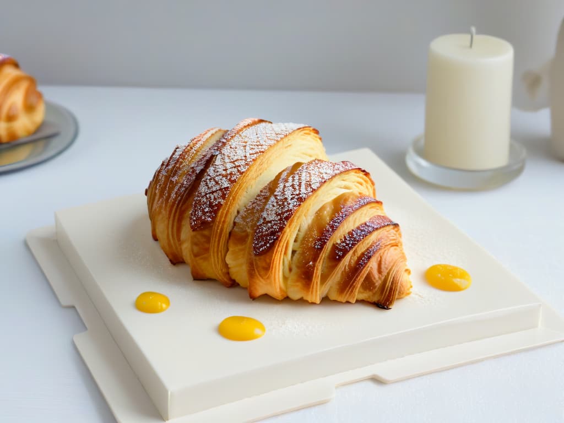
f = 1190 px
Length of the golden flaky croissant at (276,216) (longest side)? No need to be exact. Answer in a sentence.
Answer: Measured end to end, the golden flaky croissant at (276,216) is approximately 6 inches.
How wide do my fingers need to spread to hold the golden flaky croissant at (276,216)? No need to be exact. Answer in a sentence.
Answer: Side to side, the width of the golden flaky croissant at (276,216) is about 4 inches.
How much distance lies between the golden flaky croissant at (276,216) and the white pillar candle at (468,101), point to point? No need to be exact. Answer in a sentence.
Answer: From the golden flaky croissant at (276,216) to the white pillar candle at (468,101) it is 8 inches.
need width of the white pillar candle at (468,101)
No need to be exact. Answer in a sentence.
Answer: The white pillar candle at (468,101) is approximately 2 inches in width.
